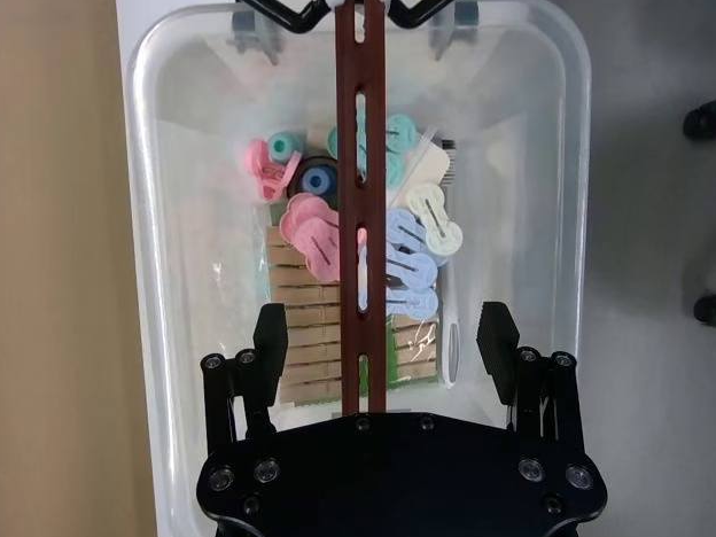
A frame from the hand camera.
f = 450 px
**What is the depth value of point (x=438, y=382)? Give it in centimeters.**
37.8 centimeters.

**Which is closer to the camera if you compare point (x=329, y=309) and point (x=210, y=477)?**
Point (x=210, y=477).

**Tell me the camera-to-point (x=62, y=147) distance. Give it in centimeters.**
37.6 centimeters.

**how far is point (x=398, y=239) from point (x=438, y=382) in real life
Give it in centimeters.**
13.4 centimeters.

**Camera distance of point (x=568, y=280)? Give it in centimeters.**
20.9 centimeters.

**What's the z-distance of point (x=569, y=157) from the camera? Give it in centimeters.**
19.8 centimeters.

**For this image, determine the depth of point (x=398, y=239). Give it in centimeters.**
32.5 centimeters.

